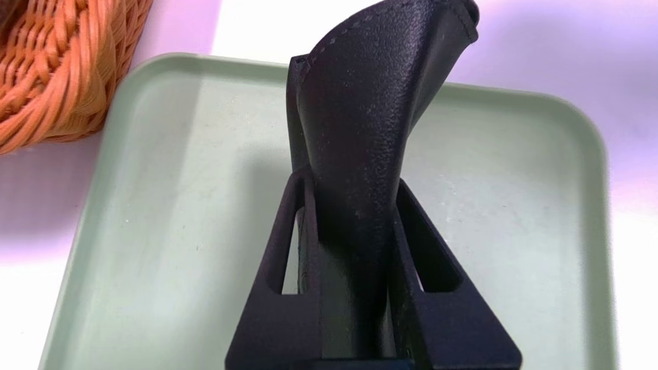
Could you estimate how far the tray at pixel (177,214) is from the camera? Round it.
0.20 metres
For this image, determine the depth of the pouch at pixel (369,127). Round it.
0.10 metres
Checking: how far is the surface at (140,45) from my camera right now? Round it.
0.23 metres
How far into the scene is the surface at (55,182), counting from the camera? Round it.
0.20 metres
